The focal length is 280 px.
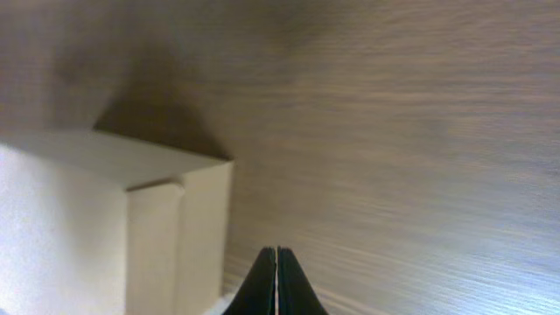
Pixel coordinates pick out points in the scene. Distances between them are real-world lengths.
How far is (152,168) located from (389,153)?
0.156 meters

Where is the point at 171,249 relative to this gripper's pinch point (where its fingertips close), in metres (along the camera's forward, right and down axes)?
(0.087, -0.067, 0.025)

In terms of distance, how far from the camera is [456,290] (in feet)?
0.581

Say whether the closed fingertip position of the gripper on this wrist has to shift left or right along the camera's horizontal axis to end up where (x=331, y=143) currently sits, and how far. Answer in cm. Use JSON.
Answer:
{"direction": "right", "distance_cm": 3.8}

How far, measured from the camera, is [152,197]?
158 millimetres

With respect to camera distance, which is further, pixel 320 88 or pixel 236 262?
pixel 236 262

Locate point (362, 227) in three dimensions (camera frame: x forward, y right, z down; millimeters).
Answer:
(198, 59, 49)

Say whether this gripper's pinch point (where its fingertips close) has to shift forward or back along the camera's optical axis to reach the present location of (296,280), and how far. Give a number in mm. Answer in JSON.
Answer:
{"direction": "back", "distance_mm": 26}

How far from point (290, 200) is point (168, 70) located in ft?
0.527

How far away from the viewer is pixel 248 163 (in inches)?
9.11

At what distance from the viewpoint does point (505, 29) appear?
6.03 inches

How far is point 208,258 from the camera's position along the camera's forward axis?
22.6 centimetres

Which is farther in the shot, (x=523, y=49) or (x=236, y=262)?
(x=236, y=262)

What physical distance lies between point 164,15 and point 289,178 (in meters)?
0.183

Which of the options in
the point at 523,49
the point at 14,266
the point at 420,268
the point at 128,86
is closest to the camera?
the point at 523,49

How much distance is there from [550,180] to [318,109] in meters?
0.137

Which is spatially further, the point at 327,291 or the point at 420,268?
the point at 327,291

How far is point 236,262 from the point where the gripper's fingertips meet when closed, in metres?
0.167

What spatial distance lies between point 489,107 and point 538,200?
5.8cm

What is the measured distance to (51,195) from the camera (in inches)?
6.88

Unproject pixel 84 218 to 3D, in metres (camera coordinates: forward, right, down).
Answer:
(0.163, -0.112, 0.036)

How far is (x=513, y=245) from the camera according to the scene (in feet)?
0.531

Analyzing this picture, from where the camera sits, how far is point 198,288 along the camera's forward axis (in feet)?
0.722

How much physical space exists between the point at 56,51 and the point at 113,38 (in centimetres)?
9.9

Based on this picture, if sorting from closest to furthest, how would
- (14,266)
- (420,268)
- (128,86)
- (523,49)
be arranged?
1. (523,49)
2. (420,268)
3. (14,266)
4. (128,86)

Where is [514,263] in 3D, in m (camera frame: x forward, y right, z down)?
(0.163, 0.137, 0.062)

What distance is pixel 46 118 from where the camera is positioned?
34.7 cm
